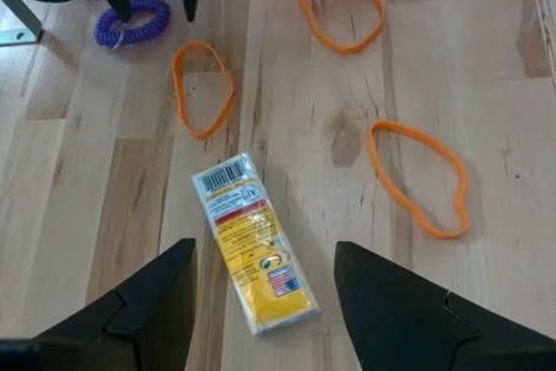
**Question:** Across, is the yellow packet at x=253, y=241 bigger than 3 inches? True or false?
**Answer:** False

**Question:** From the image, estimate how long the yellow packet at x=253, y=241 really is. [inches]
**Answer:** 3.8

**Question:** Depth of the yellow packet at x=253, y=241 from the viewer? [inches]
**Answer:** 8.5

